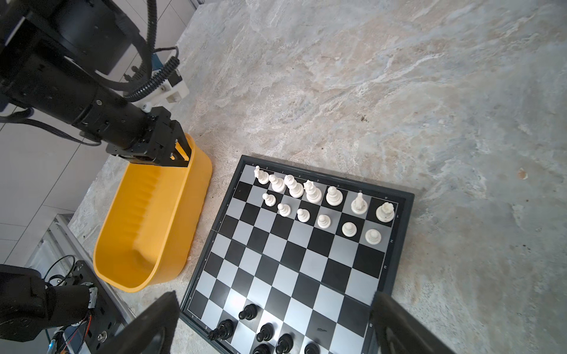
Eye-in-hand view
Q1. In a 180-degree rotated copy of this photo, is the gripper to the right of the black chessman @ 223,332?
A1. No

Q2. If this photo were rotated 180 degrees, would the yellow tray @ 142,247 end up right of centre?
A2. Yes

